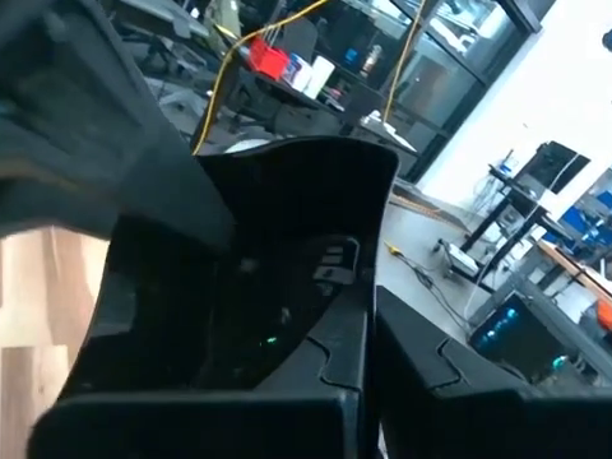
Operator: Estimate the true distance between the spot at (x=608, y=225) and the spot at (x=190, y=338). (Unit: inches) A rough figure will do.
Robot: 210
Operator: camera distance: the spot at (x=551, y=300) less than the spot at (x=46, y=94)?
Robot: no
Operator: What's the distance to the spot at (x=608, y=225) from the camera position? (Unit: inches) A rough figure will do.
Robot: 169
